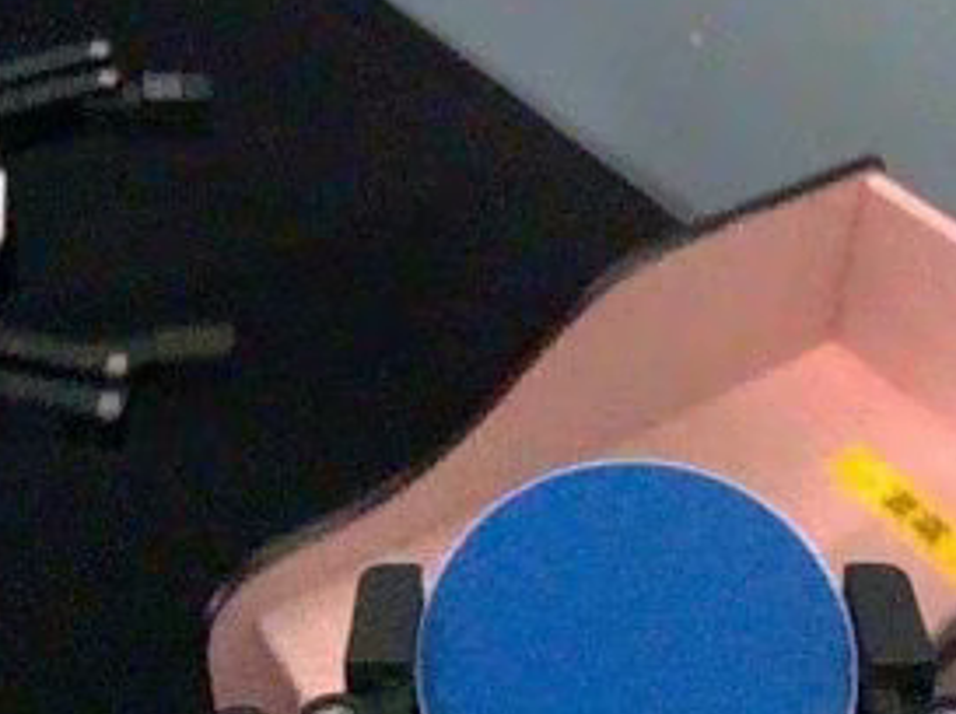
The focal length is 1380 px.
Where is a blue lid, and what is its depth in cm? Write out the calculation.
Position in the image: (635, 635)
Opposite edges: (421, 668), (852, 668)
Span in pixels = 852 - 421 = 431 px
Actual span: about 4.6 cm
Distance from the camera = focal length * actual span / span in pixels = 1380 * 4.6 / 431 = 14.7 cm
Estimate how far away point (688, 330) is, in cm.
33.7
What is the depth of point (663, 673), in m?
0.147
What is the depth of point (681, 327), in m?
0.335
